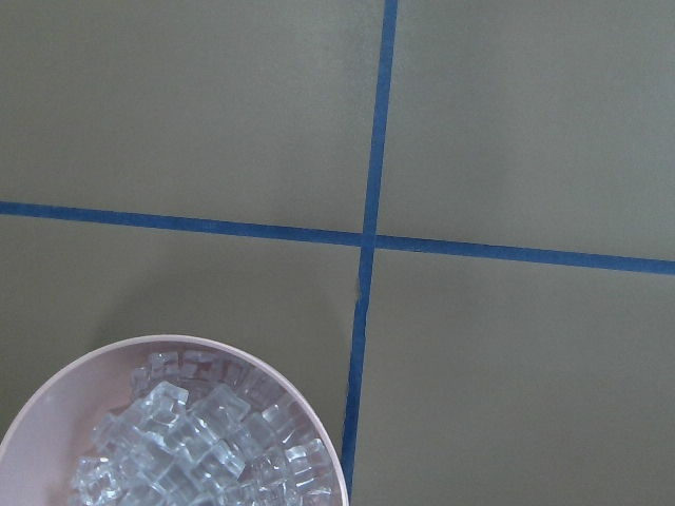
### I'd like the distance from the camera to the point at column 170, row 69. Measure in centimetres. Leave out the unit.
38.1

### depth of the point at column 225, row 303
Measure in centimetres. Leave out the unit.
36.6

### Looking at this photo, what's the depth of the point at column 126, row 182 in centimetres? Leave out the unit.
37.6

### What is the distance between the camera and the point at column 311, row 49 in centimetres? Leave out the unit.
37.8

